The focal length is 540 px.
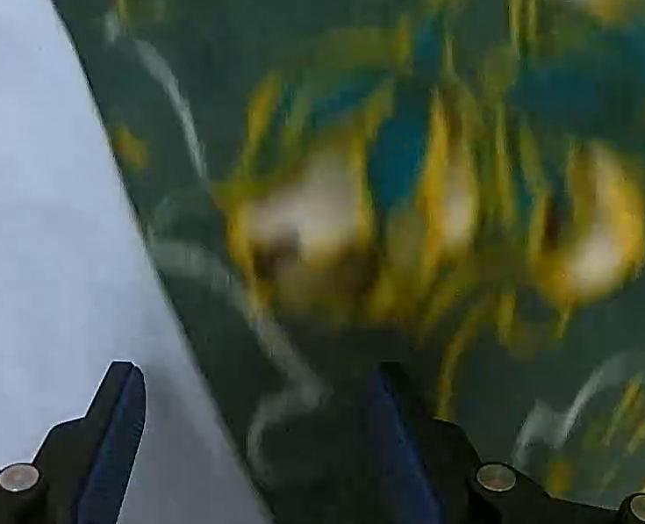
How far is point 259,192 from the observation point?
0.132 metres

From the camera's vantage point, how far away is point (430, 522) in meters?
0.076

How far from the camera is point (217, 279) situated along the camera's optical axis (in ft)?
0.442

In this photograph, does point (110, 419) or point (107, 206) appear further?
point (107, 206)

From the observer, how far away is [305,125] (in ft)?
0.427

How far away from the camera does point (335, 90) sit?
129 mm

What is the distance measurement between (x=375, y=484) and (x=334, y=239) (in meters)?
0.064

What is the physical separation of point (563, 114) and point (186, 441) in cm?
13.0

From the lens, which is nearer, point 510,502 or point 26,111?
point 510,502

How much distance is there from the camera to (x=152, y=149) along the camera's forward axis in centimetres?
13.6

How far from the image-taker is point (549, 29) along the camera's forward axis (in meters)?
0.121

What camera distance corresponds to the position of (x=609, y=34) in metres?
0.119

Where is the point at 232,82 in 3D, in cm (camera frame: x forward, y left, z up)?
(13.2, 2.3, 4.6)

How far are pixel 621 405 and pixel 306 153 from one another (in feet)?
0.339

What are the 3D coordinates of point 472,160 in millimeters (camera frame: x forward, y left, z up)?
(125, -37, 24)

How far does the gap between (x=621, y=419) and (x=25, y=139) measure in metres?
0.184

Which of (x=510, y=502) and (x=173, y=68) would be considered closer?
(x=510, y=502)

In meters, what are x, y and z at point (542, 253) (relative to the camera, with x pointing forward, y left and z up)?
(0.123, -0.054, 0.002)

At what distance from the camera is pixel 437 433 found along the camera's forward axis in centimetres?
9.3

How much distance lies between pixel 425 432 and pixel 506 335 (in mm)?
42
